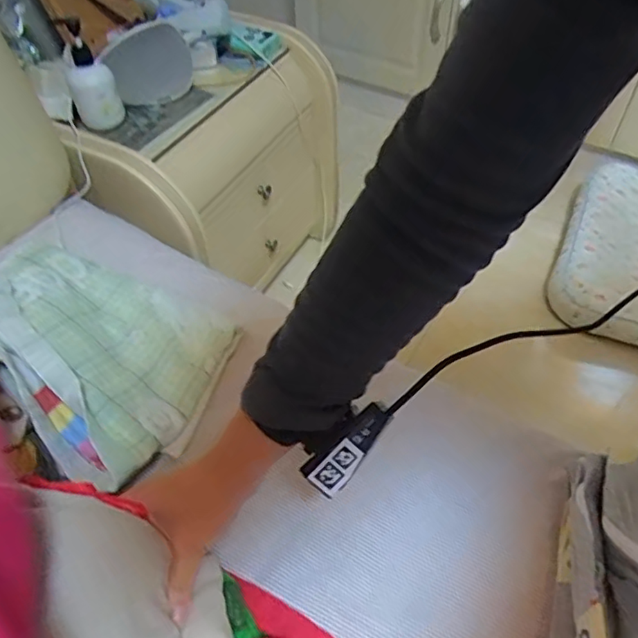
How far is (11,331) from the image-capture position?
51.0 cm

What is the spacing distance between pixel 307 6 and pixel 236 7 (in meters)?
0.400

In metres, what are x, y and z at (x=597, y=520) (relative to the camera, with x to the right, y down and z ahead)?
(0.212, 0.153, 0.417)

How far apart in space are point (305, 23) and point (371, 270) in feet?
4.697

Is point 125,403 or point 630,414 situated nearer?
point 125,403

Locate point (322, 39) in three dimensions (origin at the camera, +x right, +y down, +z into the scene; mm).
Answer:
(9, -800, 1585)

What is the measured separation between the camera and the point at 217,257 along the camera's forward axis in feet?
3.196

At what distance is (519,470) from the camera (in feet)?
1.697

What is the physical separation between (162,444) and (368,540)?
0.203 m

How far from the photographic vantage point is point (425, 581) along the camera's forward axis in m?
0.466

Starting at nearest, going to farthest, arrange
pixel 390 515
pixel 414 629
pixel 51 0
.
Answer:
pixel 414 629, pixel 390 515, pixel 51 0

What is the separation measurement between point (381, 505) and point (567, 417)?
2.572 ft

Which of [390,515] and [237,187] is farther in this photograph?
[237,187]

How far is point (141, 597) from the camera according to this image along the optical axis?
0.353 meters

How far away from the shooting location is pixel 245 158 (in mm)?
948

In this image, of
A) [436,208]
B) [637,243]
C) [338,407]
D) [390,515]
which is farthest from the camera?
[637,243]

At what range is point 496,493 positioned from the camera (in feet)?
1.670

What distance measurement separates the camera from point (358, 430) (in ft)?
1.227

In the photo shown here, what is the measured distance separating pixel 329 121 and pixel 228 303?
2.102 ft

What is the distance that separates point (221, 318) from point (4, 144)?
74.5cm

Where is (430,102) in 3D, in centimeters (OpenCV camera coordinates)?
(5.8, -11.2, 28.4)

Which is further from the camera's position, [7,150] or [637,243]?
[637,243]

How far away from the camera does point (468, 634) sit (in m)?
0.432
